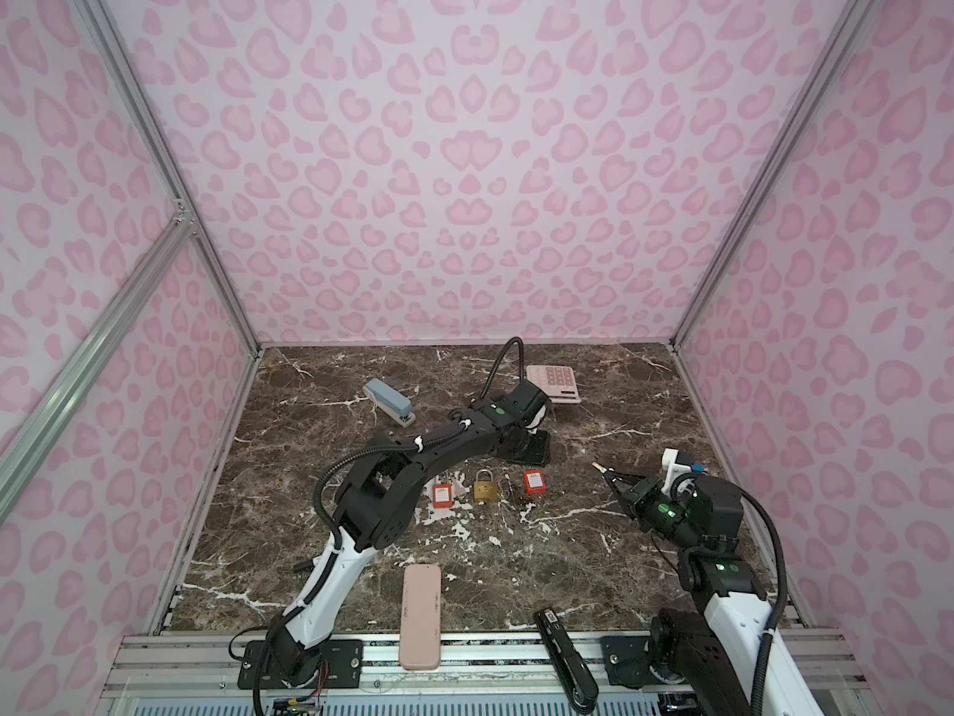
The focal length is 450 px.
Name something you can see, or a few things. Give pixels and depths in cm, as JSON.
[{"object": "pink pencil case", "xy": [421, 589], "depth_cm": 80.4}, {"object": "black stapler", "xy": [575, 674], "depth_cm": 69.2}, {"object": "grey blue stapler", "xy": [394, 404], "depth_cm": 103.3}]
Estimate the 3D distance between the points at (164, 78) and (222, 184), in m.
0.190
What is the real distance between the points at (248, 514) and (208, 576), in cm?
12.9
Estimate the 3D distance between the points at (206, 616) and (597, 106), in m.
1.176
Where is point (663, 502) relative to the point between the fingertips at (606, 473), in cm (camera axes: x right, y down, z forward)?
5.3, 2.4, -10.4
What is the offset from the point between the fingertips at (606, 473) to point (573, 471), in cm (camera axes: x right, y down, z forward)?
-0.8, 3.1, 17.2
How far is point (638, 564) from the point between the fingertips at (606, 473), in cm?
20.5
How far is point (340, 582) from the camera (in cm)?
60.9
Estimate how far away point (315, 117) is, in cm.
83.8
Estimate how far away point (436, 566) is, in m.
0.844
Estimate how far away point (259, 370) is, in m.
1.193
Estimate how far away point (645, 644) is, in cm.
76.2
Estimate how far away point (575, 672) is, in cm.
69.6
